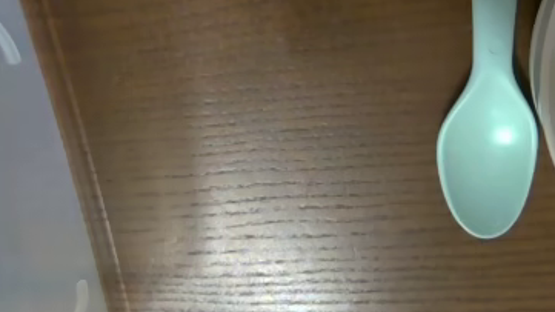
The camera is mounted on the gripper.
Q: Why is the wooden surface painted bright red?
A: The wooden surface isn't red; it is brown with a visible grain.
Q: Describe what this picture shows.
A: A pale green spoon lies on a brown wood-grain surface, with a whitish rounded object partly in view at the right edge and a greyish area along the left.
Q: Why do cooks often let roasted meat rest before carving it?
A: Resting helps the meat hold on to more of its juices when it is cut.
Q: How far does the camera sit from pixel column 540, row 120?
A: 16.6 cm
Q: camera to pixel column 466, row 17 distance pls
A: 16.5 cm
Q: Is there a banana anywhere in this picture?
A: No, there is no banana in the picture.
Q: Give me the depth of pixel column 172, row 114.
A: 18.9 cm
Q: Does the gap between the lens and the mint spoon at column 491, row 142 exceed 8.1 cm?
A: yep
